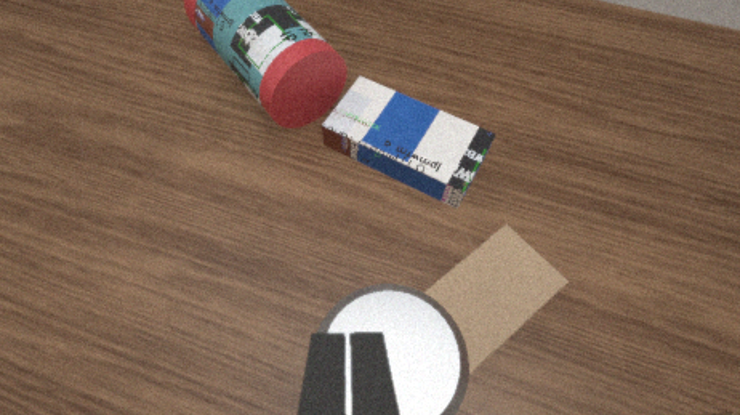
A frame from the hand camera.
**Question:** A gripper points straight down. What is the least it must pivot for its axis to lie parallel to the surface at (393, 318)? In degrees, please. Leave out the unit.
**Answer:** 90

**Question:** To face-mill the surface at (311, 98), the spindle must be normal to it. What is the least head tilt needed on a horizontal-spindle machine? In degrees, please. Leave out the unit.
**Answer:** 0

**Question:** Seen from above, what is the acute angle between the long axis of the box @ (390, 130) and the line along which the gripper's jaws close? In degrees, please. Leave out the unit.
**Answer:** 31

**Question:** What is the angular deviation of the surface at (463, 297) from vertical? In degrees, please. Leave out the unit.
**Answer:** 90

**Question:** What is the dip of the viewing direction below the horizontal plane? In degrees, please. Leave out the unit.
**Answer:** 62

